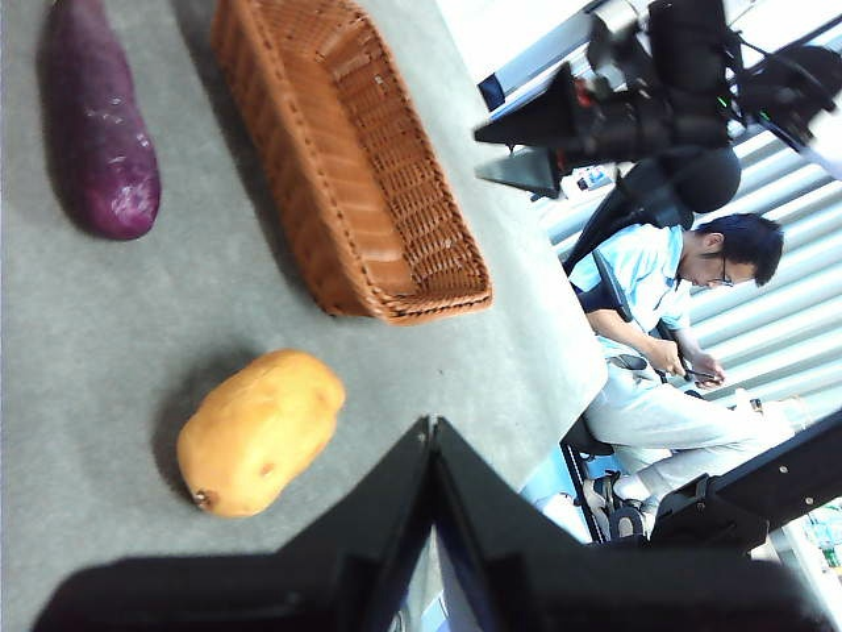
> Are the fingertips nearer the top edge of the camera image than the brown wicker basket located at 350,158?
No.
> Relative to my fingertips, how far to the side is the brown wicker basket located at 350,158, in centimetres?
Maybe 7.0 cm left.
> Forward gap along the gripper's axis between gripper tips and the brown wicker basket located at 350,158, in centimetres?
Something like 42.0 cm.
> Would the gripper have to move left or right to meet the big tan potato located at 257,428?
It's left for the big tan potato located at 257,428.
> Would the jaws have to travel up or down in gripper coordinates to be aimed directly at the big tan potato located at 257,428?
To aim directly at the big tan potato located at 257,428, the end effector must shift, in its own frame, down.
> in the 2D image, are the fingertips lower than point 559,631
No.
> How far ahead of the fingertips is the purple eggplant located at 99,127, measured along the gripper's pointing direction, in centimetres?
17.7 cm along the approach axis.
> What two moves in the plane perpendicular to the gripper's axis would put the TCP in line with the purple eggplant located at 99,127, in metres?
The sideways and vertical offset from the gripper's axis to the purple eggplant located at 99,127 is 0.154 m left and 0.057 m up.
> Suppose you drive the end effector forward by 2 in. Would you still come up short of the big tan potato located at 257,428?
yes
